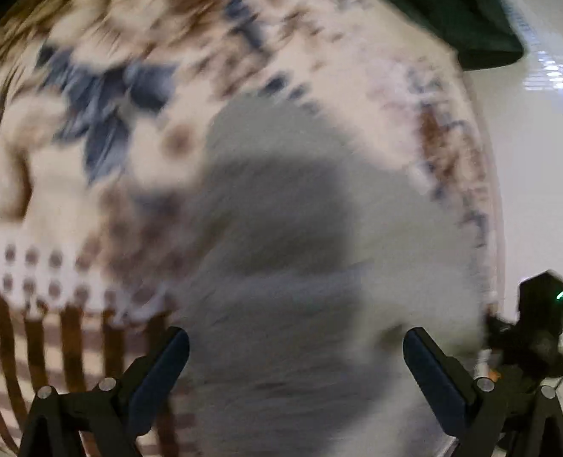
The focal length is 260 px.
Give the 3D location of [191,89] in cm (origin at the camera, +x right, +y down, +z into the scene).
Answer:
(-7.3, -11.3, 17.9)

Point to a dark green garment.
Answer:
(463, 11)

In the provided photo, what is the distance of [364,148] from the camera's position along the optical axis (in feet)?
0.86

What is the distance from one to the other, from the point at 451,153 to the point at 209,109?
1.349 feet

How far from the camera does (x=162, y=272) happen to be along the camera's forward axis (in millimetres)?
157

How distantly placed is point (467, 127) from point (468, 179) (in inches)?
6.68

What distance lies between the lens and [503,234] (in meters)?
0.50

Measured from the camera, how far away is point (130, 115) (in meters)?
0.15

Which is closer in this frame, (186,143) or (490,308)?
(186,143)

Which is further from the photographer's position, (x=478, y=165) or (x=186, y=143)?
(x=478, y=165)

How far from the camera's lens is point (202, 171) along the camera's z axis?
6.98 inches

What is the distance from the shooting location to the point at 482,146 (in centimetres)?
51.3

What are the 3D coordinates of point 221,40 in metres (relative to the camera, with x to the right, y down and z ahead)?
(-0.059, -0.181, 0.197)

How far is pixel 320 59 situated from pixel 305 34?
0.137 ft

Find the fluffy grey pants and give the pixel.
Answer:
(293, 270)

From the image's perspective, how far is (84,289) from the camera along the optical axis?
130 millimetres

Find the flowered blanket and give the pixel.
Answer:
[79,103]

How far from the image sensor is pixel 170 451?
13.0 cm

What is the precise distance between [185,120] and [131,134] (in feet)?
0.14

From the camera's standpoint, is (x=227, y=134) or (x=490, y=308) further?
(x=490, y=308)
